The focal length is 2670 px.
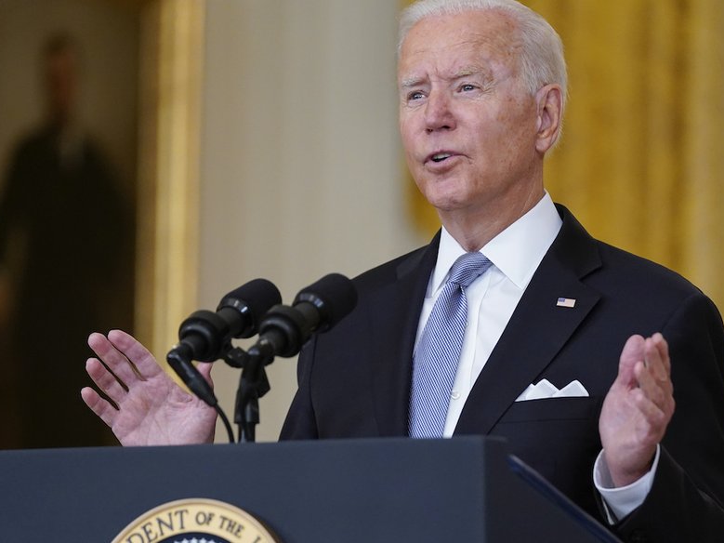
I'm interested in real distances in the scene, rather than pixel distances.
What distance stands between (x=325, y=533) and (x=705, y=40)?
25.1 ft

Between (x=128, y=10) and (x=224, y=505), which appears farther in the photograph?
(x=128, y=10)

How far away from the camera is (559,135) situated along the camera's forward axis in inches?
243

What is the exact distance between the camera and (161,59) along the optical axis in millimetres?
11293

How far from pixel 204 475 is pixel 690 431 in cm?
159

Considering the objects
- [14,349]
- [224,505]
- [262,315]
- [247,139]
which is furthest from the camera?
[247,139]

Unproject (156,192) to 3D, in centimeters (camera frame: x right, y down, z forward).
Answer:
(-86, -33, 1121)

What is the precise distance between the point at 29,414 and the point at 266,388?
590 cm

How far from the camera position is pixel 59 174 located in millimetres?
10377

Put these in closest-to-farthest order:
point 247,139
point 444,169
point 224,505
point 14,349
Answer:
point 224,505 → point 444,169 → point 14,349 → point 247,139

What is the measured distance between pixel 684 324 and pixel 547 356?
278mm

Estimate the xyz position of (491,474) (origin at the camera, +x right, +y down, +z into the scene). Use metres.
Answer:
(0.16, 0.25, 3.33)

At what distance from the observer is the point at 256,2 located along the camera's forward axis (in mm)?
12029

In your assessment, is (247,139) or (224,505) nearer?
(224,505)

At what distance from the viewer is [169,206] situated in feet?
36.8

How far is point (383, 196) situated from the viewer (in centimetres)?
1245

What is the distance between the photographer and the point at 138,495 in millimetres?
3729

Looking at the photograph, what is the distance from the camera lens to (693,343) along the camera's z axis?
517 cm

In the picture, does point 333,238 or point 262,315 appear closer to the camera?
point 262,315

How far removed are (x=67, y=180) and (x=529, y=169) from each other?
475cm

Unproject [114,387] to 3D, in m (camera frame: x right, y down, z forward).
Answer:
(-0.47, 0.22, 5.06)

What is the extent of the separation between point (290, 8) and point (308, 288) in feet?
26.7

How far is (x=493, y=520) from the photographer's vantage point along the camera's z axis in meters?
3.31
